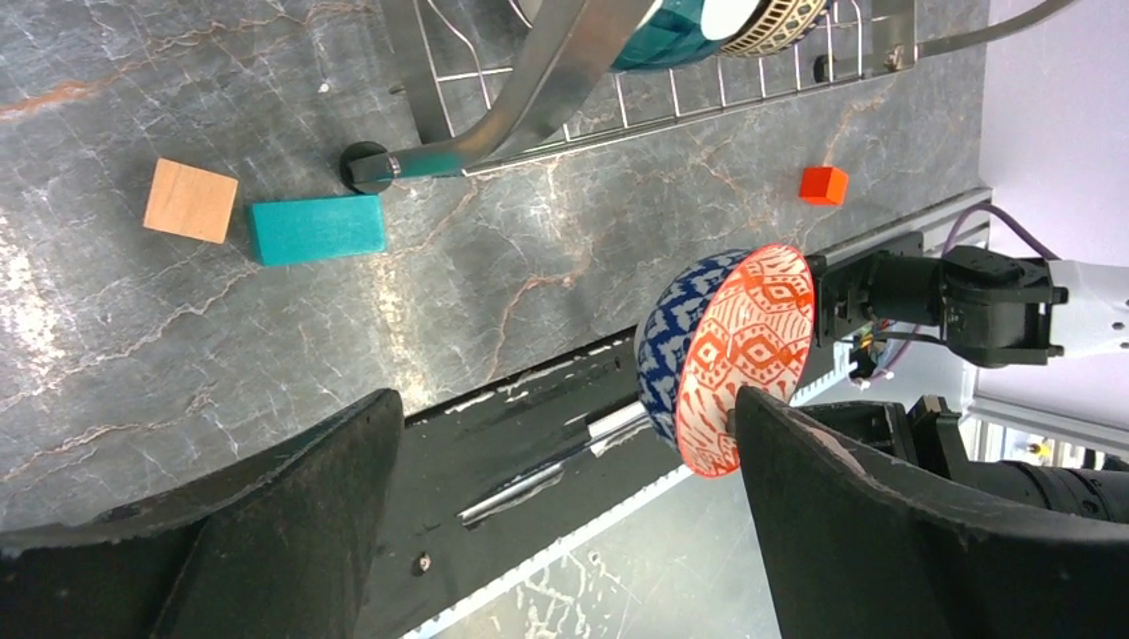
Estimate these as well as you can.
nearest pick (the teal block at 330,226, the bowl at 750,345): the teal block
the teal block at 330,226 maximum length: 0.05 meters
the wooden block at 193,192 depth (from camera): 0.21 meters
